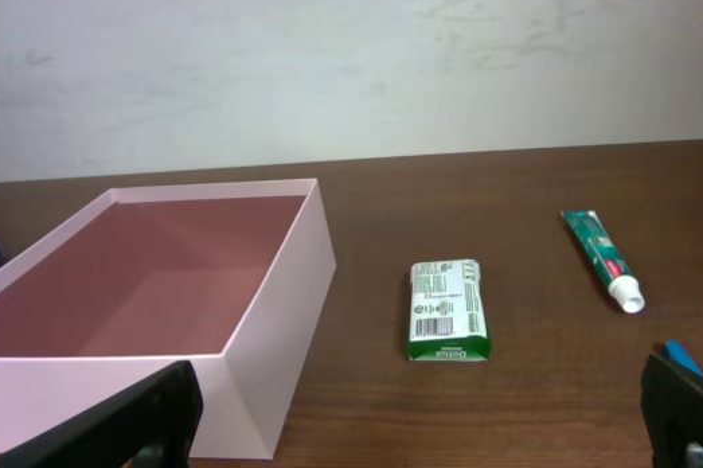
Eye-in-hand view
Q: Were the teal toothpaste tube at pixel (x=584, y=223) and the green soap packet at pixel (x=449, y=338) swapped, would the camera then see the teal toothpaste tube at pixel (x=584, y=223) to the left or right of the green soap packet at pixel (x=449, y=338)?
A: Left
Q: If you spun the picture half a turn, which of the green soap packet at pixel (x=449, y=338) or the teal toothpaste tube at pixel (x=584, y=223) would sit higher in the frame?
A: The green soap packet
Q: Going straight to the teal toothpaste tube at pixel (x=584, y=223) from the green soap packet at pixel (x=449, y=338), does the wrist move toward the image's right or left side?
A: Right
